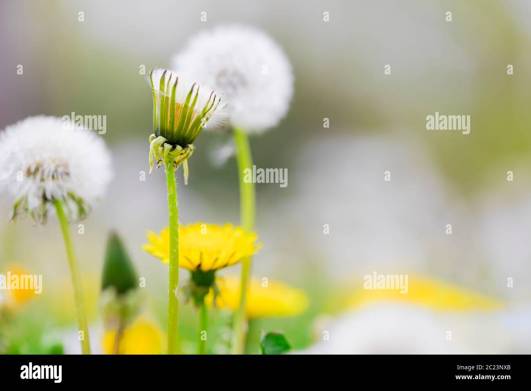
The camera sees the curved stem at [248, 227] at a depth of 0.23 metres.
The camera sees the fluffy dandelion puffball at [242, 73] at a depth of 0.26 metres.
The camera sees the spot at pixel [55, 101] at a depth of 0.38 metres.
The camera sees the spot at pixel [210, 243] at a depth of 0.20 metres.
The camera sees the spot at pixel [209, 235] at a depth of 0.21 metres.
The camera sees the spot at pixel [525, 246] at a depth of 0.38 metres.
